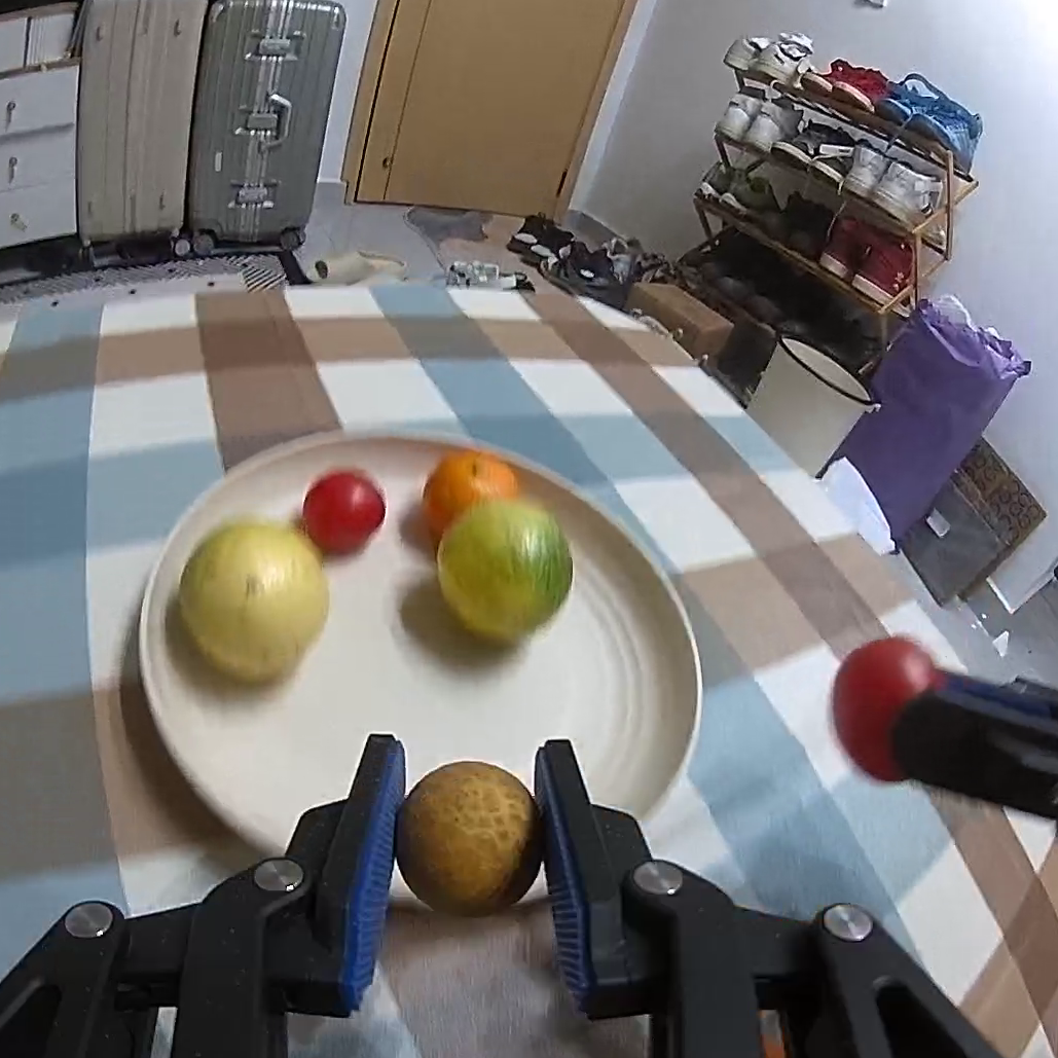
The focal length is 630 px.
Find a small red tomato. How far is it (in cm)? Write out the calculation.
Position in the image: (343, 508)
Endpoints: (313, 481), (370, 538)
Size in the image = sqrt((370 - 313)**2 + (538 - 481)**2) = 81 px
Real size ~ 3.8 cm
Distance = focal length * real size / size in the image = 630 * 3.8 / 81 = 29.6 cm
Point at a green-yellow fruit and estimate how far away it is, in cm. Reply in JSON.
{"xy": [503, 567], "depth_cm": 25.0}
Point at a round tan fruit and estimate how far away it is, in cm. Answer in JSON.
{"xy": [471, 836], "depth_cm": 10.1}
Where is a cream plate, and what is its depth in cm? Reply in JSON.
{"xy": [619, 688], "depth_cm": 28.3}
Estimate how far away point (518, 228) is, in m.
2.739
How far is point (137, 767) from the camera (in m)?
0.209
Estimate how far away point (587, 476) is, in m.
0.401
